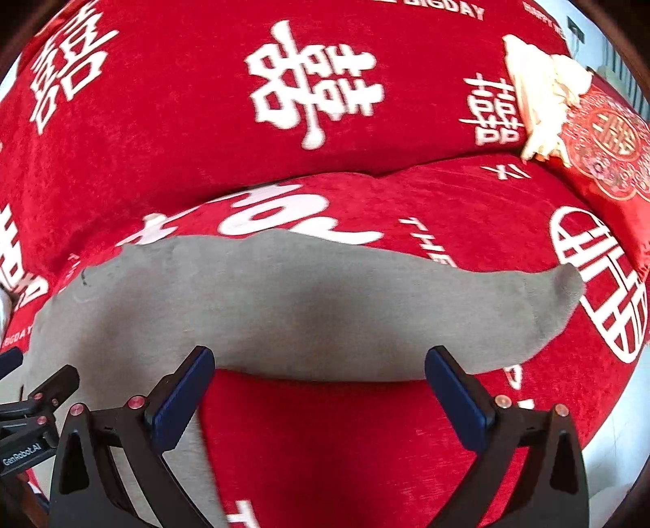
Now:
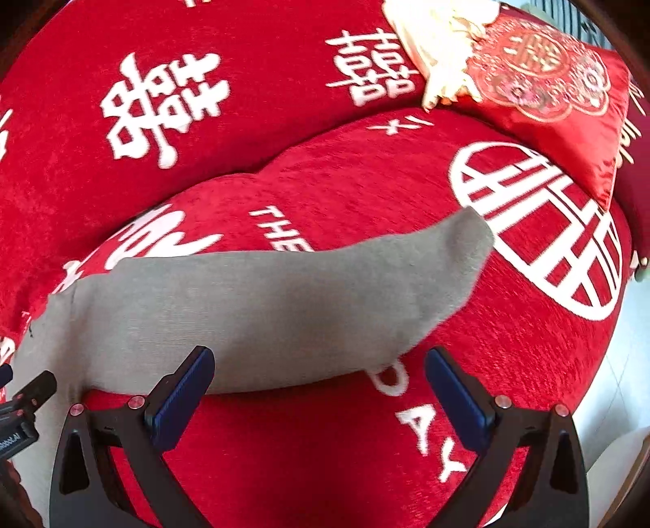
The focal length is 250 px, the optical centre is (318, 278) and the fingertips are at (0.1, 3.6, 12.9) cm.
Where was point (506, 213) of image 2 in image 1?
[583, 271]
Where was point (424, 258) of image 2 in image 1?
[540, 294]
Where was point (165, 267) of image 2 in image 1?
[335, 250]
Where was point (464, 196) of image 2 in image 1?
[560, 252]
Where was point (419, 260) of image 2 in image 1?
[537, 295]
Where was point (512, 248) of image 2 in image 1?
[586, 298]
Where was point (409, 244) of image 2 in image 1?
[531, 282]
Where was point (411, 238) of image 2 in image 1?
[532, 277]
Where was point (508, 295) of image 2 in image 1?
[581, 329]
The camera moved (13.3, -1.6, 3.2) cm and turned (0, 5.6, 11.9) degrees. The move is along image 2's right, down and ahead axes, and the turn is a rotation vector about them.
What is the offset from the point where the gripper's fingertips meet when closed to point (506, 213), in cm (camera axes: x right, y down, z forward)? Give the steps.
Match in image 1: (583, 271)
Lens distortion: too large to triangulate
Depth by eye ≈ 17.5 cm
Right of the camera ≈ 17.1 cm
Down from the camera ≈ -6.0 cm
Offset = (right, down, depth) - fingertips = (17.1, -6.0, 17.5) - (0.1, 3.6, 12.9) = (17.0, -9.6, 4.6) cm
Is that point where the fingertips would close? no
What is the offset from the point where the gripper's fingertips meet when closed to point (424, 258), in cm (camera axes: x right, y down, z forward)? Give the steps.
Match in image 1: (540, 294)
Lens distortion: too large to triangulate
Depth by eye ≈ 17.1 cm
Right of the camera ≈ 7.7 cm
Down from the camera ≈ -1.5 cm
Offset = (right, down, depth) - fingertips = (7.7, -1.5, 17.1) - (0.1, 3.6, 12.9) = (7.6, -5.1, 4.2) cm
Is that point where the fingertips would close? no
